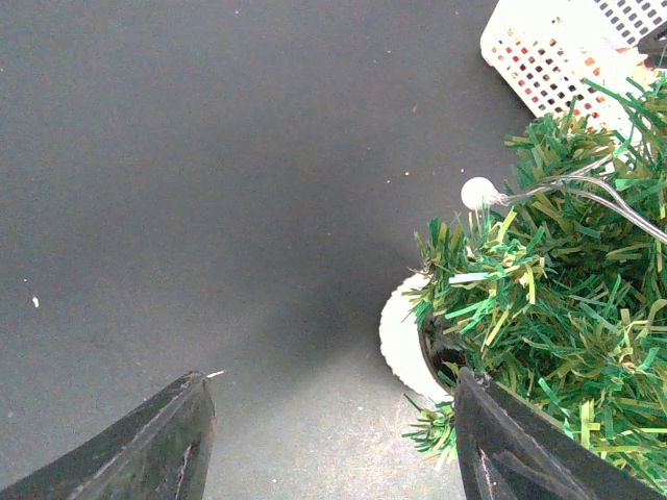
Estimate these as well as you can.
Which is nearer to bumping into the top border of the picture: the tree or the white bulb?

The white bulb

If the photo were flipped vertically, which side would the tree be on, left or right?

Right

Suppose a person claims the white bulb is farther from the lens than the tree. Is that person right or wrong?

Right

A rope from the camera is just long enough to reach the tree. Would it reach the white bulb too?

No

